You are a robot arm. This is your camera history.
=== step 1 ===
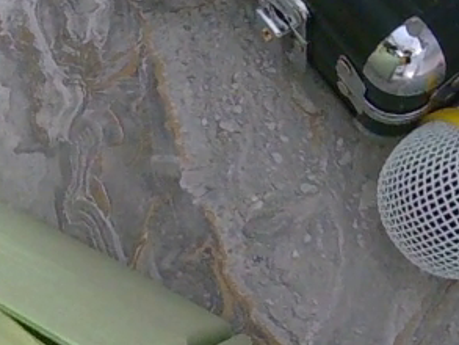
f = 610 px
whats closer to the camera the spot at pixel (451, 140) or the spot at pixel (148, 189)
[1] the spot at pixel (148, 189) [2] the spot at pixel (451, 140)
[2]

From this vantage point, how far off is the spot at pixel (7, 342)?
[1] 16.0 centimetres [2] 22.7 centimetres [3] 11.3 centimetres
[3]

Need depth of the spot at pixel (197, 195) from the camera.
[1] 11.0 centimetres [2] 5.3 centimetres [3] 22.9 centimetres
[3]

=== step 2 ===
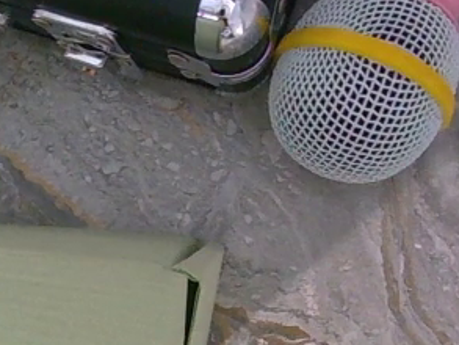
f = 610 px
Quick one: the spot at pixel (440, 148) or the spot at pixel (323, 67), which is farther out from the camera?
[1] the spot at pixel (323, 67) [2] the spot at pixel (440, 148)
[2]

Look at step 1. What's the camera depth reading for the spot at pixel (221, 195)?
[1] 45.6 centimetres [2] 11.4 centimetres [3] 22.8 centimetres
[3]

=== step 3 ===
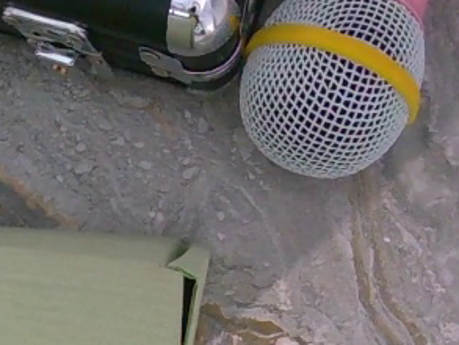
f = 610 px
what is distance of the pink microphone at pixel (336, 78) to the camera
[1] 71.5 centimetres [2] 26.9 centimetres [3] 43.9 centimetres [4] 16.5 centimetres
[4]

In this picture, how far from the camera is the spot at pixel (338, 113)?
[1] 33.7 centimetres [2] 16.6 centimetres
[2]

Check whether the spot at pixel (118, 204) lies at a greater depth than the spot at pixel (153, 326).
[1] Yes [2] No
[1]

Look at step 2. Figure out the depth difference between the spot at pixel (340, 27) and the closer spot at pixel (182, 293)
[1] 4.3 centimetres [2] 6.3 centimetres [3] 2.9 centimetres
[2]

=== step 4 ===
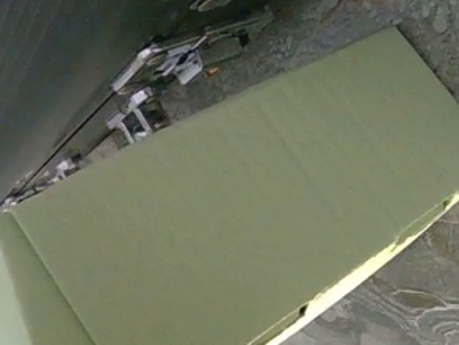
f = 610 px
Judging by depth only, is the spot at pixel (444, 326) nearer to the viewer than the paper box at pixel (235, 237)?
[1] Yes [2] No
[2]

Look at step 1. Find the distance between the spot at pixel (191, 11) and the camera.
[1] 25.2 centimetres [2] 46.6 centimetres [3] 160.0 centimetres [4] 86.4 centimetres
[1]

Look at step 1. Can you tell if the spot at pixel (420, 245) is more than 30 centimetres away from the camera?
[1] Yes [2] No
[2]

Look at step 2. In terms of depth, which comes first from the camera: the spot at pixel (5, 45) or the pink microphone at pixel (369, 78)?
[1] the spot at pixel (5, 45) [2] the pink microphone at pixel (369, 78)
[2]

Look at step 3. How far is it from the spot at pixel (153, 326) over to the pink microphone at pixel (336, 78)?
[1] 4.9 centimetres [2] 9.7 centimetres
[2]

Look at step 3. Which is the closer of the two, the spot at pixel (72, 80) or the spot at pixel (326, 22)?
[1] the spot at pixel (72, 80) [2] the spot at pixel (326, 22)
[2]

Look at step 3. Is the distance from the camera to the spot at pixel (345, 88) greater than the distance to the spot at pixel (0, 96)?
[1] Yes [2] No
[2]

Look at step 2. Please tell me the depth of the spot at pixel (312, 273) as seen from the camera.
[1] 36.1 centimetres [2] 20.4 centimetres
[2]

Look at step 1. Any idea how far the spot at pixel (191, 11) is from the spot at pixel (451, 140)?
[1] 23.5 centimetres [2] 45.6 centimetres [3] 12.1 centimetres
[3]

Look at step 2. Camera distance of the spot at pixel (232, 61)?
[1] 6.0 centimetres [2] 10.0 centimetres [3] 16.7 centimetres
[3]

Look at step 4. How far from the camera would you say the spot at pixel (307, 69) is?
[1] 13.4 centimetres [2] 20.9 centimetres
[1]

